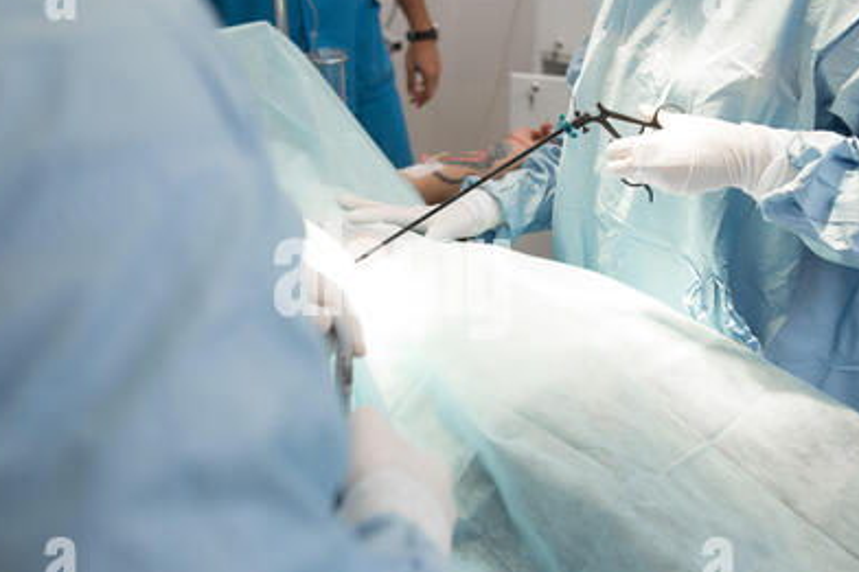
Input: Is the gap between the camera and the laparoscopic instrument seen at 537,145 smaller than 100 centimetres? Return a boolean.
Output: true
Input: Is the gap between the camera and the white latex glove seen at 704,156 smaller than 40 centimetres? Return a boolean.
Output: false
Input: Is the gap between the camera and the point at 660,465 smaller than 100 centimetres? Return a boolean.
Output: true
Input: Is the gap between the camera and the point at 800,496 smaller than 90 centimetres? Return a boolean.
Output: true
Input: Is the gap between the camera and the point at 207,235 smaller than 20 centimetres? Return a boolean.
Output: false
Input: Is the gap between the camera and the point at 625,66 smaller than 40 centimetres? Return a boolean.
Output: false
